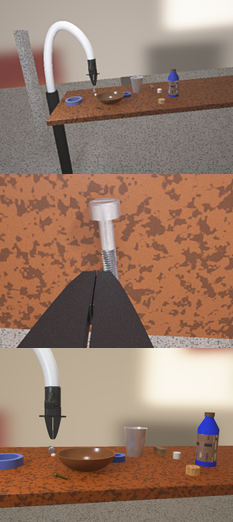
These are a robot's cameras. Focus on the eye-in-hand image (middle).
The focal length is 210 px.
tool tip to the bolt, distance please
Tell me briefly. -> 0.040 m in a straight line.
